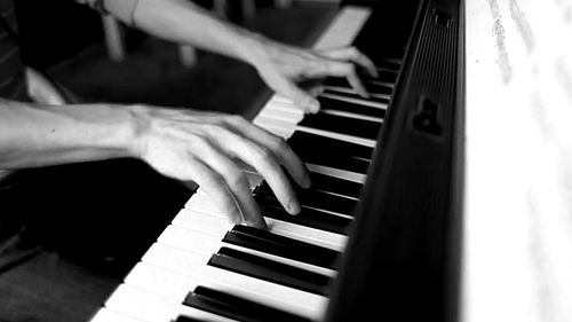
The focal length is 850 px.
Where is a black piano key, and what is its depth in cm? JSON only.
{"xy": [270, 271], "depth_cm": 60.8}
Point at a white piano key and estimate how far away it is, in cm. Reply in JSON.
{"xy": [189, 283], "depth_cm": 61.0}
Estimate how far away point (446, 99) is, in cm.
67.7
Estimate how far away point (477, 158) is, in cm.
61.1
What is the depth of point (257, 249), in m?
0.629
